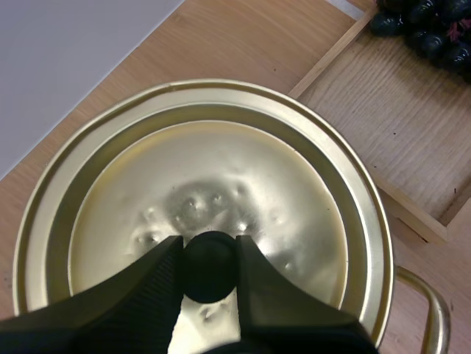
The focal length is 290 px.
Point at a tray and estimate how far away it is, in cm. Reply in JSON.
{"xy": [401, 110], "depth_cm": 23.9}
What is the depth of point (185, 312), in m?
0.13
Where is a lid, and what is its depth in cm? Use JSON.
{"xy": [188, 158], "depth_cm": 14.5}
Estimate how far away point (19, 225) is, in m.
0.25
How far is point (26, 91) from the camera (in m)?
0.27
